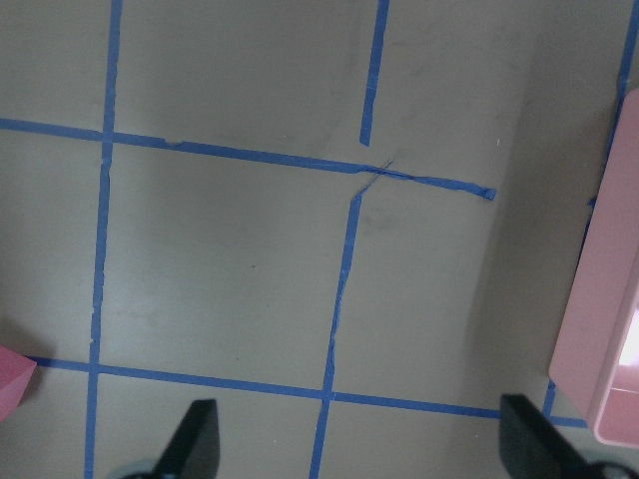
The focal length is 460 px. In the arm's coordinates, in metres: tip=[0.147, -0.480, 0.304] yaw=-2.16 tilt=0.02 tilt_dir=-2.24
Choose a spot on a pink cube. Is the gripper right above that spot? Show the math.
Pink cube: at (16, 368)
Going straight down, the gripper lands at: (329, 267)
Offset right in the image ≈ -0.307 m
Offset up in the image ≈ -0.088 m
Image right, in the arm's axes = (cos(yaw), sin(yaw)) = (cos(-2.16), sin(-2.16)) = (-0.556, -0.831)
Image up, in the arm's axes = (-sin(yaw), cos(yaw)) = (0.831, -0.556)
Move = offset right · image right + offset up · image up = -0.307 · (-0.556, -0.831) + (-0.088) · (0.831, -0.556) = (0.098, 0.304) m
Target = tip + move = (0.147, -0.480) + (0.098, 0.304) = (0.245, -0.176) m
Distance to move = √(0.098² + 0.304²) = 0.319 m
Lined up (within 0.02 m)? 0.319 ≥ 0.02, so no
